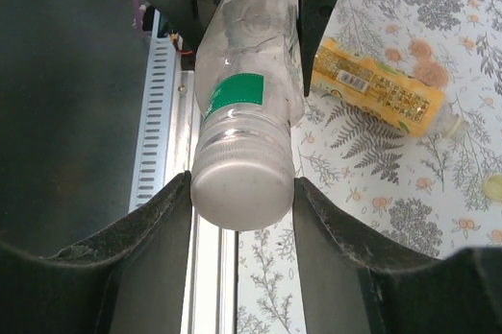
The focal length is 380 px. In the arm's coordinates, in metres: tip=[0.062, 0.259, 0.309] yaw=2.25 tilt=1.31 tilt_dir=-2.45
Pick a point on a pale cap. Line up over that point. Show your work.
Pale cap: at (497, 187)
Spot straight below the gripper: (243, 184)
Offset right in the picture: about 0.279 m
Offset up in the picture: about 0.087 m
Picture right, in the arm's axes = (cos(yaw), sin(yaw)) = (cos(2.25), sin(2.25)) = (-0.628, 0.778)
Picture up, in the arm's axes = (-sin(yaw), cos(yaw)) = (-0.778, -0.628)
Move = offset right * picture right + offset up * picture up = 0.279 * (-0.628, 0.778) + 0.087 * (-0.778, -0.628) = (-0.243, 0.162) m
New position = tip + move = (0.062, 0.259) + (-0.243, 0.162) = (-0.181, 0.421) m
Distance to move = sqrt((-0.243)^2 + 0.162^2) = 0.292 m
Lined up already (within 0.02 m)? 0.292 >= 0.02, so no
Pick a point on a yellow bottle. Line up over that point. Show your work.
Yellow bottle: at (377, 89)
Spot straight below the gripper: (243, 184)
Offset right in the picture: about 0.139 m
Offset up in the picture: about 0.188 m
Picture right, in the arm's axes = (cos(yaw), sin(yaw)) = (cos(2.25), sin(2.25)) = (-0.628, 0.778)
Picture up, in the arm's axes = (-sin(yaw), cos(yaw)) = (-0.778, -0.628)
Move = offset right * picture right + offset up * picture up = 0.139 * (-0.628, 0.778) + 0.188 * (-0.778, -0.628) = (-0.234, -0.010) m
New position = tip + move = (0.062, 0.259) + (-0.234, -0.010) = (-0.172, 0.249) m
Distance to move = sqrt((-0.234)^2 + (-0.010)^2) = 0.234 m
Lined up already (within 0.02 m)? 0.234 >= 0.02, so no
